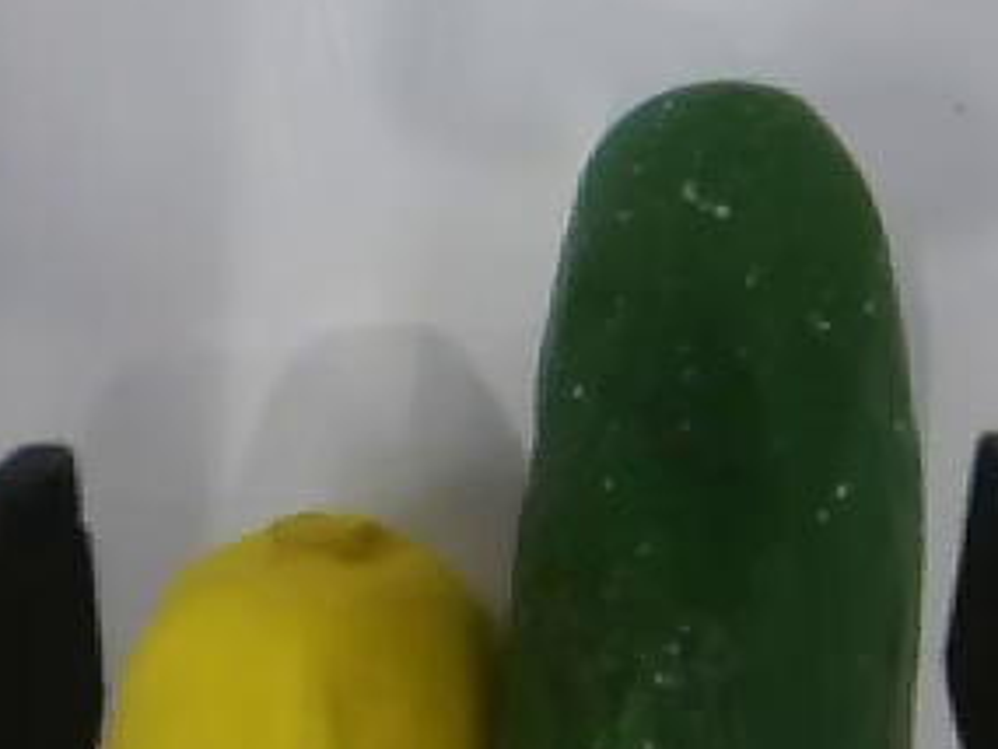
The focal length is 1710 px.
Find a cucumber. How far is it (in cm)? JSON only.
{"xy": [712, 649], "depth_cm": 16.0}
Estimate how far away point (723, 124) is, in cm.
17.9
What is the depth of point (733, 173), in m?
0.173
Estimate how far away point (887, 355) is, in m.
0.169
